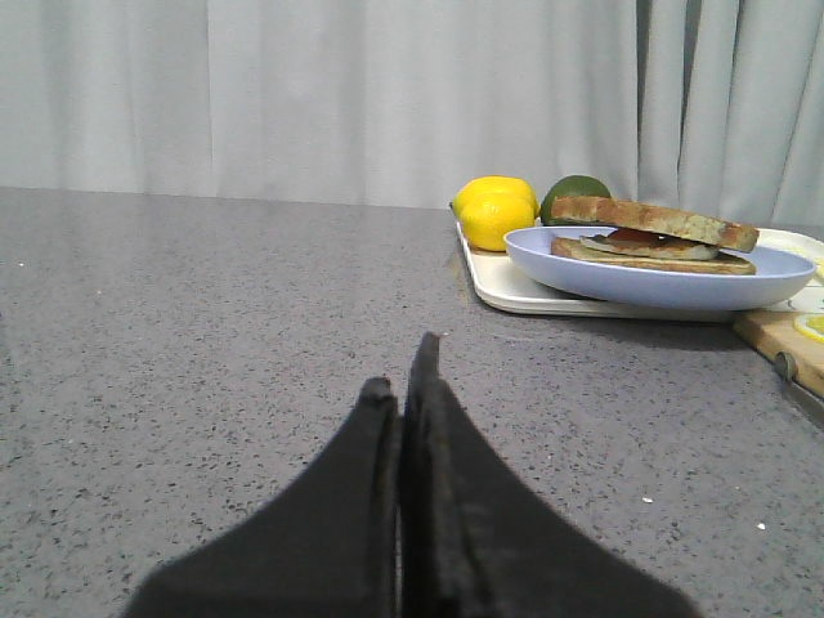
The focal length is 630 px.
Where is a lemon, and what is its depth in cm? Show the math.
Pixel: (491, 215)
Endpoints: (461, 222), (533, 222)
Span in the image = 533 - 461 = 72 px
True span ≈ 6.8 cm
Depth = focal length · true span / span in the image = 630 · 6.8 / 72 = 59.5 cm
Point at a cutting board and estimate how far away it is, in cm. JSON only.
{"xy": [765, 328], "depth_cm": 41.3}
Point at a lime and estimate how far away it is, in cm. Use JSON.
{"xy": [571, 186], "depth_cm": 63.9}
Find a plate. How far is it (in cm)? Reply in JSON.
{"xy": [716, 290], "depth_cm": 39.9}
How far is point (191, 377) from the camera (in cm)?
34.8
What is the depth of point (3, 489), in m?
0.255
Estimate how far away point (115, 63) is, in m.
0.718
